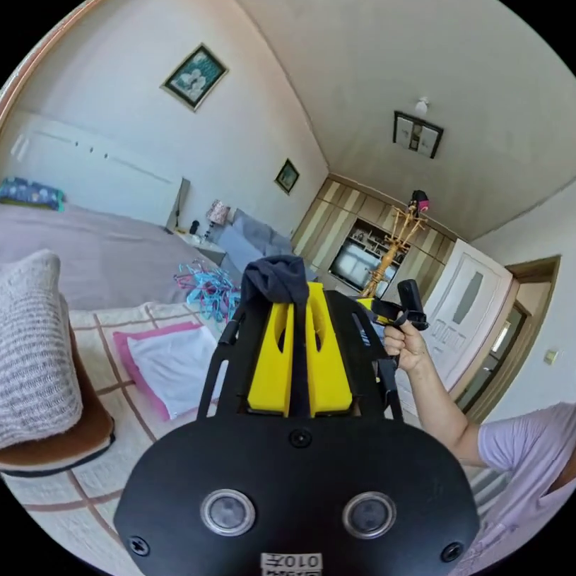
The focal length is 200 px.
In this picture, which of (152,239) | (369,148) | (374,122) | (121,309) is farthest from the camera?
(369,148)

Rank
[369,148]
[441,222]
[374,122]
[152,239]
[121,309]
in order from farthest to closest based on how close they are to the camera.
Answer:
[441,222], [369,148], [374,122], [152,239], [121,309]

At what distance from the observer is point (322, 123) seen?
9.680 feet

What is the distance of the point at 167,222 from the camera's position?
2093 millimetres

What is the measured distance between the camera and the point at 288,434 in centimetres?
4.8

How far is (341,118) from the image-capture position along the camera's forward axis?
258.9 cm

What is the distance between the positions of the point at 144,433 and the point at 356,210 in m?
5.437

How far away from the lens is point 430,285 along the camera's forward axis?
3.994 m

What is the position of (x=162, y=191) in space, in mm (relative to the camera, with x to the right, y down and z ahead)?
(-1446, -1093, 1849)

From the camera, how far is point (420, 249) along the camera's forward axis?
420.4cm

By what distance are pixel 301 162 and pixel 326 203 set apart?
5.223 feet

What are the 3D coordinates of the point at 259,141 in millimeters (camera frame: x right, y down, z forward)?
(-454, -2296, 2607)

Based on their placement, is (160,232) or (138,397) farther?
(160,232)

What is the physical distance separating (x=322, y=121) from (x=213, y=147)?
220.9 centimetres

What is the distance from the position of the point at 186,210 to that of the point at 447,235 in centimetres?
559.9

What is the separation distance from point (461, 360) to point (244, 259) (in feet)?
11.397

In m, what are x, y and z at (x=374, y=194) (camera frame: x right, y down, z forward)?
(2.208, -2.389, 4.433)

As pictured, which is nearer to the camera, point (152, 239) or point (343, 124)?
point (152, 239)

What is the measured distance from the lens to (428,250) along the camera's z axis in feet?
13.511

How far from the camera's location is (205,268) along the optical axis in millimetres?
1158

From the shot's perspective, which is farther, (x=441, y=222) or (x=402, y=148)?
(x=441, y=222)

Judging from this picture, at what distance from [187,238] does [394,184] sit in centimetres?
425.9

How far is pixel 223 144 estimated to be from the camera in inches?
85.62
